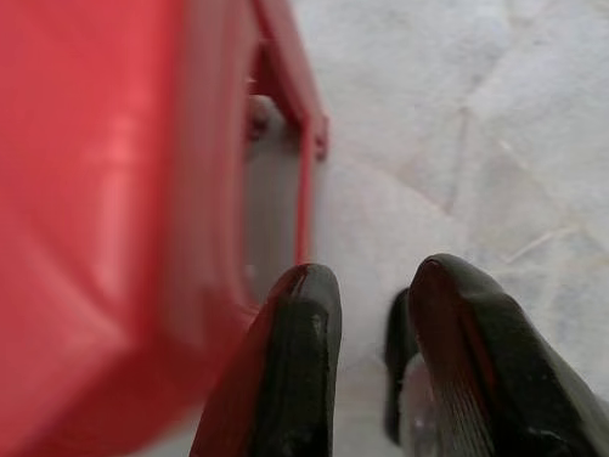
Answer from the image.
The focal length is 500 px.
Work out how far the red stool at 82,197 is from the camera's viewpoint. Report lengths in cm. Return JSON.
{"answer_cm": 16.2}
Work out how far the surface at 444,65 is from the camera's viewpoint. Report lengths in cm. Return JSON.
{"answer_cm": 67.8}
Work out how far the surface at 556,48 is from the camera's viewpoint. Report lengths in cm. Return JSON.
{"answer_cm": 67.6}
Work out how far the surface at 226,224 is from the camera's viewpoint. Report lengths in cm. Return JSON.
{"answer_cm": 23.8}
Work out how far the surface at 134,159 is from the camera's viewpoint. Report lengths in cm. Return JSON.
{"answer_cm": 16.8}
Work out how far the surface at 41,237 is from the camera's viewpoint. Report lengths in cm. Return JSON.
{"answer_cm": 15.9}
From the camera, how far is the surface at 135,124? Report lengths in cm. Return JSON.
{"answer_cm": 17.1}
